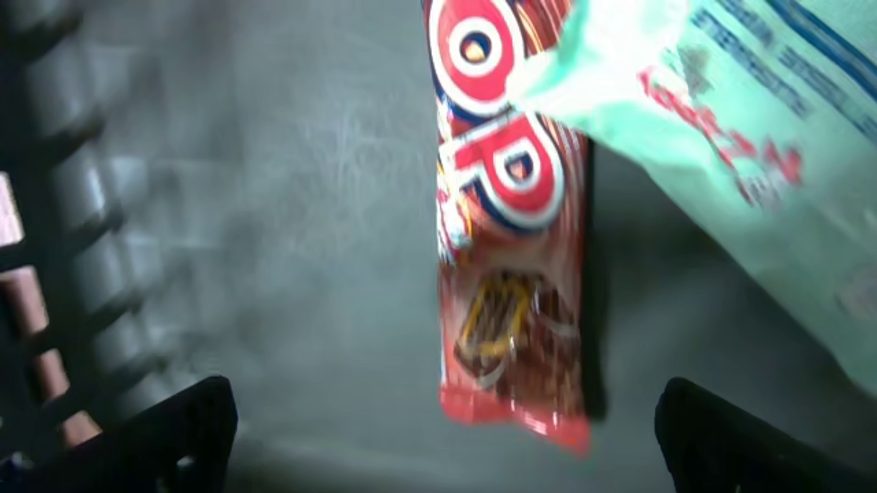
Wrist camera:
1. A crop window starts centred on the image; to move it farther from the pale green packet at column 742, row 123, should it slide right or left?
left
2. Sweeping upward from the bottom border of the picture, would the pale green packet at column 742, row 123 be reached after the red snack packet at column 514, row 247?
yes
3. If this photo were cropped to just its right half, would most of the pale green packet at column 742, row 123 survive the crop?
yes
